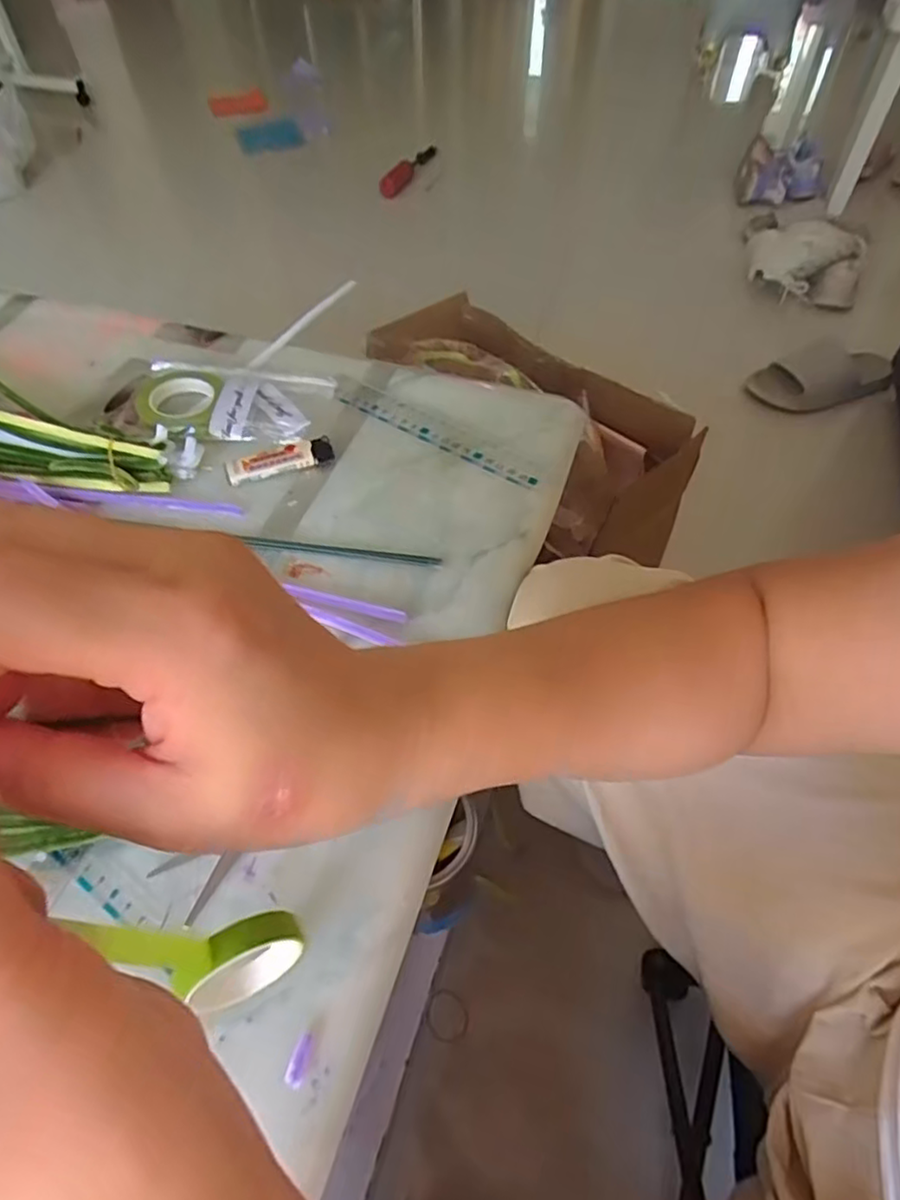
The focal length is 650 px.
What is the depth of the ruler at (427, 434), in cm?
50.5
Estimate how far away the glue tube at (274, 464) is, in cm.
48.1
